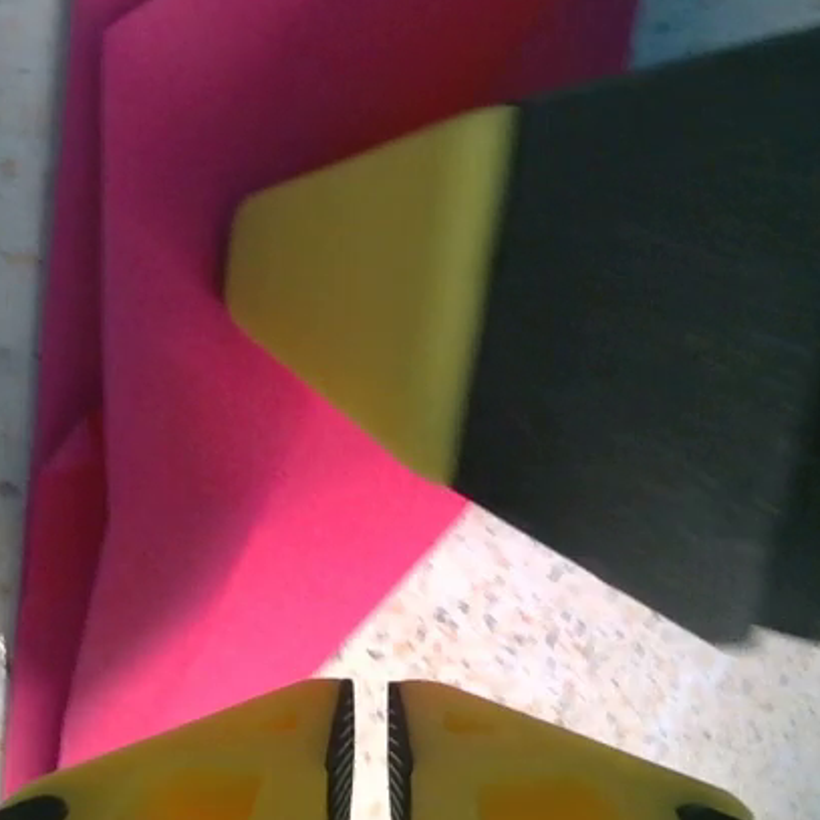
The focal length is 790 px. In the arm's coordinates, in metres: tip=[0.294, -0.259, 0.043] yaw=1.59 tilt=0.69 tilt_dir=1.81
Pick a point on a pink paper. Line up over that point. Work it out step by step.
Pink paper: pixel (220, 530)
Spot straight below the gripper: (236, 601)
Gap right in the image ≈ -0.002 m
Gap up in the image ≈ 0.012 m
Image right, in the arm's axes = (cos(yaw), sin(yaw)) = (cos(1.59), sin(1.59)) = (-0.019, 1.000)
Image up, in the arm's axes = (-sin(yaw), cos(yaw)) = (-1.000, -0.019)
Move = gap right × image right + gap up × image up = -0.002 × (-0.019, 1.000) + 0.012 × (-1.000, -0.019) = (-0.012, -0.002) m
Target = tip + move = (0.294, -0.259) + (-0.012, -0.002) = (0.282, -0.261) m
Distance to move = √((-0.012)² + (-0.002)²) = 0.012 m
Lined up to begin with (within 0.02 m)? 0.012 < 0.02, so yes
